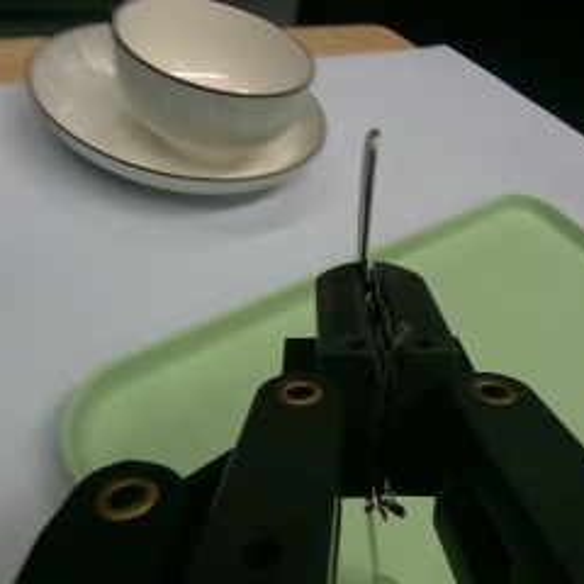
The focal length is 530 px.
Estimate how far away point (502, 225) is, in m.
0.390
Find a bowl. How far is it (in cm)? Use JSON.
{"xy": [215, 69], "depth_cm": 34.4}
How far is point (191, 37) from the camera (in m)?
0.333
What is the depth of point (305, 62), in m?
0.319
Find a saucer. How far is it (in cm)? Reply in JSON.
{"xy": [71, 76], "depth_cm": 33.4}
